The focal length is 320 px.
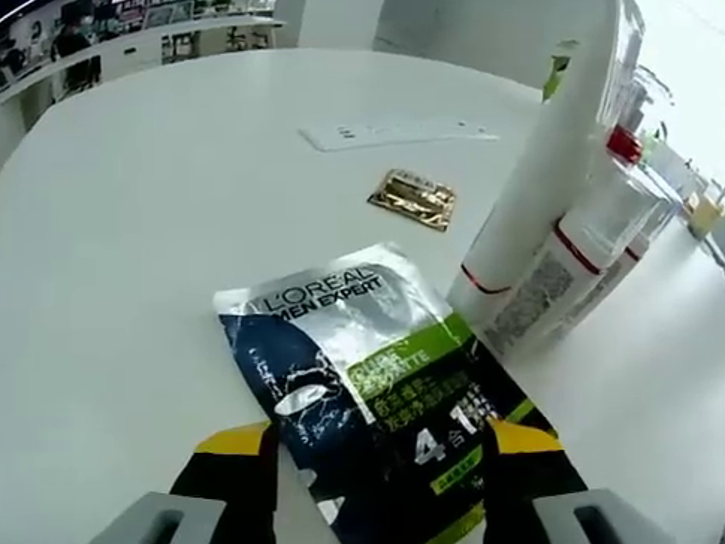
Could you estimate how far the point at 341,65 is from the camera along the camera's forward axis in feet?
1.845

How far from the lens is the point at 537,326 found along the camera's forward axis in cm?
12.8

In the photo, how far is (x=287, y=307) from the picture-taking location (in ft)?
0.505

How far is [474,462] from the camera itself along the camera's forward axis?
11.5cm

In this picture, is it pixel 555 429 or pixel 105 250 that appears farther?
pixel 105 250

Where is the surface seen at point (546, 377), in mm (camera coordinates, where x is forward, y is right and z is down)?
(156, 108, 62)

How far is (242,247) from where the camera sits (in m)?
0.181

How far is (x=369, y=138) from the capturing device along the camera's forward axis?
1.024 feet

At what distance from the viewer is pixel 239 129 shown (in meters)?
0.285

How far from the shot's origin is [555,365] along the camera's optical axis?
0.532ft

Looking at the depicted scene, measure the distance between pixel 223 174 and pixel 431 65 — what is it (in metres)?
0.849

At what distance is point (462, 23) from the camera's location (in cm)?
200.5

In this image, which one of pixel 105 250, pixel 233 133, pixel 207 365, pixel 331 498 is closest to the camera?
pixel 331 498

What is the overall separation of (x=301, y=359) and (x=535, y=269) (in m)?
0.108

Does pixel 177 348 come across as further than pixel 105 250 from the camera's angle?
No

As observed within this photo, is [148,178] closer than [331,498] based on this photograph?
No

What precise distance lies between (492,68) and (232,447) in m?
2.862

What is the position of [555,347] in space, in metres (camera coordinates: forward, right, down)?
(0.171, 0.123, 0.048)

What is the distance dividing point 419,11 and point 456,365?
10.848 feet

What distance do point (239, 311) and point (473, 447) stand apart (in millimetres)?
128

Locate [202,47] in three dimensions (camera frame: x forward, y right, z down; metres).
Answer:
(3.123, -2.248, -3.119)

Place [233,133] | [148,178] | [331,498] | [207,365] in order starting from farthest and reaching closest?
[233,133] > [148,178] > [207,365] > [331,498]

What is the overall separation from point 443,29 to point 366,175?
2.939m
